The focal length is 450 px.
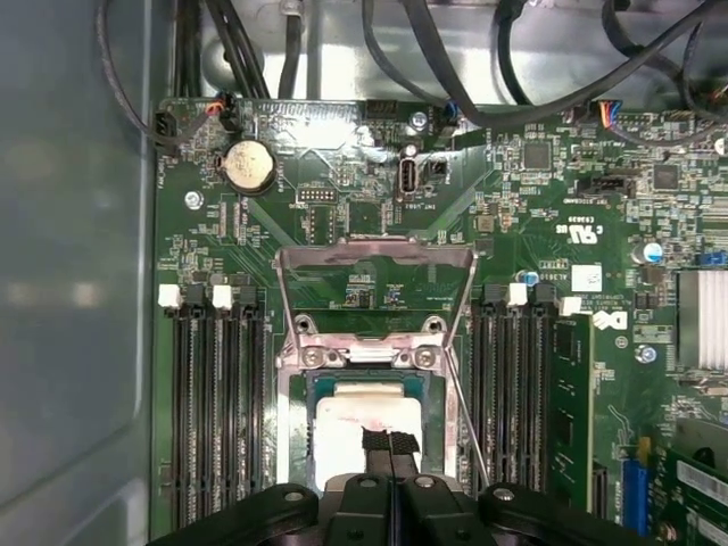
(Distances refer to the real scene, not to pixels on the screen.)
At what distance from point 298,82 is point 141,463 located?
18.0cm

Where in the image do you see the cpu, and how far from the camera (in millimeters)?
(348, 423), 181 millimeters

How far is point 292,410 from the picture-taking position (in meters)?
0.189

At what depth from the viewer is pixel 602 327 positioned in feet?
0.642

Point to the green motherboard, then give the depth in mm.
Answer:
[547,205], 195 mm

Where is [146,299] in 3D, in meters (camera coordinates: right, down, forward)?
(-0.089, 0.008, 0.184)

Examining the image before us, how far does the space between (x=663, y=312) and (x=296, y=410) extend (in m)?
0.166

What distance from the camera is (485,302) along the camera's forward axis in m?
0.183

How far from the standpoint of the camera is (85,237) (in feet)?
0.473

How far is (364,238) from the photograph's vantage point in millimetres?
193

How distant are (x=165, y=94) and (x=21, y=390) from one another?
0.137 meters

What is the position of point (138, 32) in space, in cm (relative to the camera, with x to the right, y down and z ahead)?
(-8.9, -9.8, 17.7)

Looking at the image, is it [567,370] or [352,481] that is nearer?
[352,481]

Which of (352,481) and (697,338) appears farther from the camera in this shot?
(697,338)

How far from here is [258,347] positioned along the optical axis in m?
0.188

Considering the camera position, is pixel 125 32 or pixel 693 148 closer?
pixel 125 32

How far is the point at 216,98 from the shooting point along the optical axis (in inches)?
6.81

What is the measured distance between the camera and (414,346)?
0.189m

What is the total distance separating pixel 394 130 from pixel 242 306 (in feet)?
0.322
